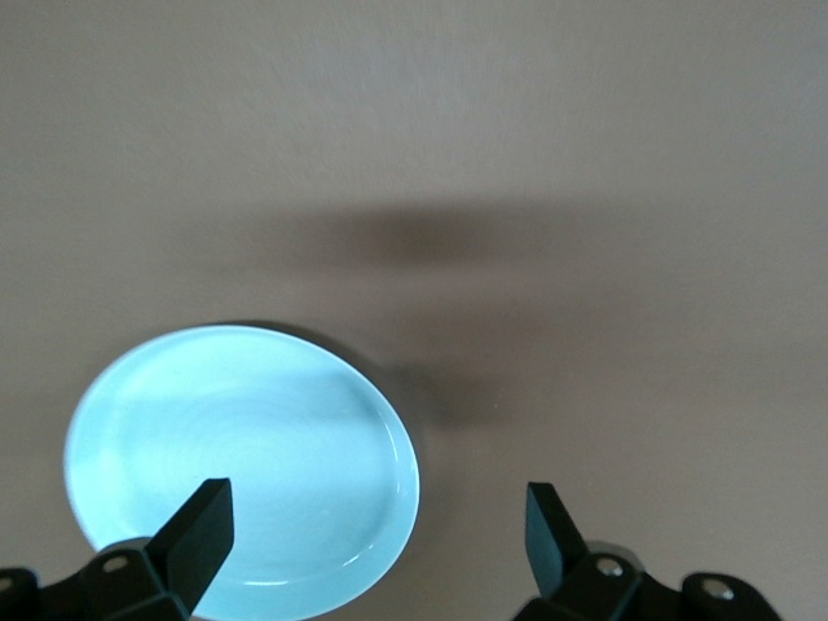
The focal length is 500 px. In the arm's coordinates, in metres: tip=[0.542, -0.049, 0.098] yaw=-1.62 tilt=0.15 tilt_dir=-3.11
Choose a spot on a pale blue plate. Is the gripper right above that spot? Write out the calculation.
Pale blue plate: at (254, 406)
Where the gripper would land: (392, 372)
Gap right in the image: about -0.074 m
Gap up in the image: about -0.017 m
Image right, in the arm's axes = (cos(yaw), sin(yaw)) = (cos(-1.62), sin(-1.62)) = (-0.049, -0.999)
Image up, in the arm's axes = (-sin(yaw), cos(yaw)) = (0.999, -0.049)
Move = gap right * image right + gap up * image up = -0.074 * (-0.049, -0.999) + (-0.017) * (0.999, -0.049) = (-0.013, 0.075) m
New position = tip + move = (0.542, -0.049) + (-0.013, 0.075) = (0.529, 0.026) m
Length of the move = sqrt((-0.013)^2 + 0.075^2) = 0.076 m
Lined up (within 0.02 m)? 0.076 >= 0.02, so no
